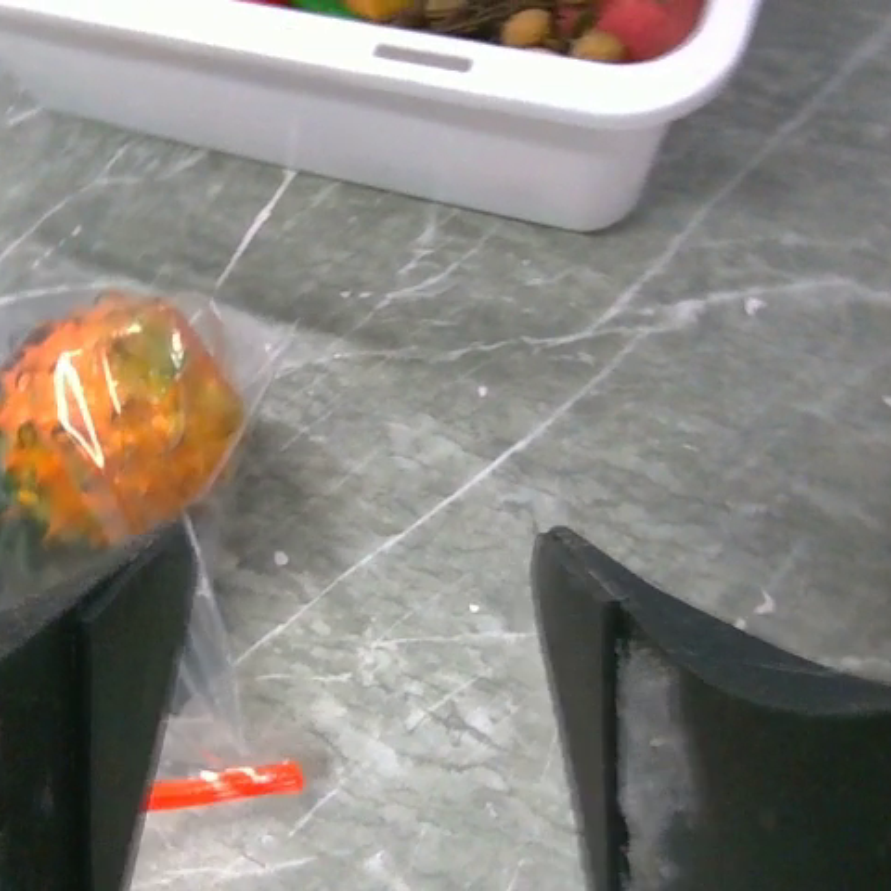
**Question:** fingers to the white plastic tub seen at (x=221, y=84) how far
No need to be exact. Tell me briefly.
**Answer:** Something like 30 cm.

